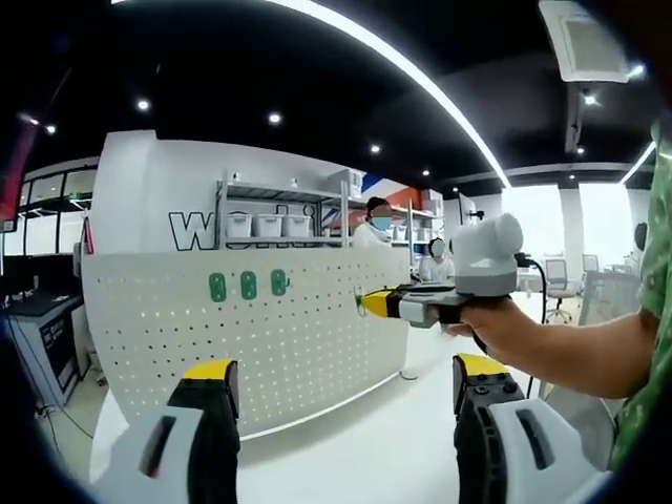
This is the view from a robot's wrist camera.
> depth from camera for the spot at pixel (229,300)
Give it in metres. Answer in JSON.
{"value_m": 0.31}
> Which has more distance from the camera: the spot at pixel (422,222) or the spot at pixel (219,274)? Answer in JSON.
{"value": "spot at pixel (422,222)"}
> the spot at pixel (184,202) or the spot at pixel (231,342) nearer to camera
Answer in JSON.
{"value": "spot at pixel (231,342)"}
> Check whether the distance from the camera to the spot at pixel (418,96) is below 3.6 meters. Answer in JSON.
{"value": true}
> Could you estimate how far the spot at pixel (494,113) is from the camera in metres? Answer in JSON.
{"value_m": 2.02}
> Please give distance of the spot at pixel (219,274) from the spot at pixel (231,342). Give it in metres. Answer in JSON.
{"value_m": 0.11}
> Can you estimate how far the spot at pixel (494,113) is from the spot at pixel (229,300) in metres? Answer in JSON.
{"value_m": 3.49}
